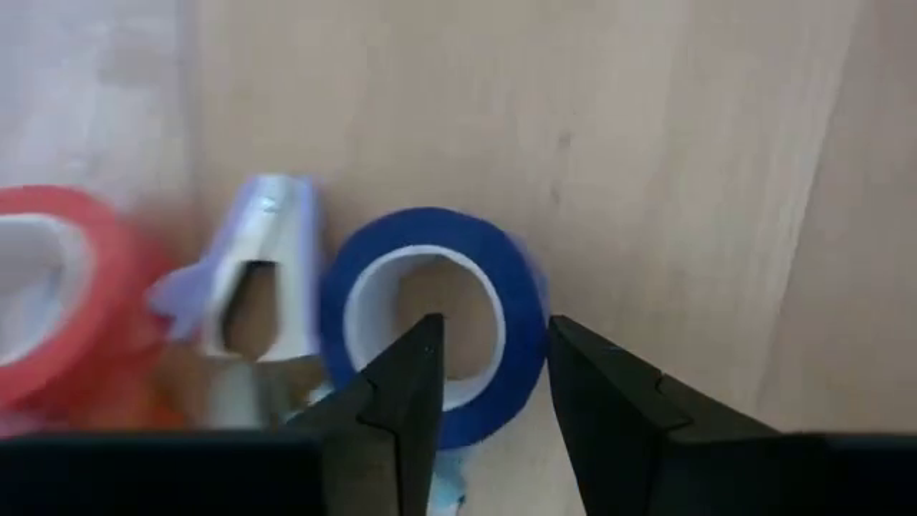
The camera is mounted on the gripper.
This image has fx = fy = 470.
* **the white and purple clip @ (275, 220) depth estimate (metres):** 0.13
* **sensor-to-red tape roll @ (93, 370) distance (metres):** 0.11
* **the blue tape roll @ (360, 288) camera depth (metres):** 0.12
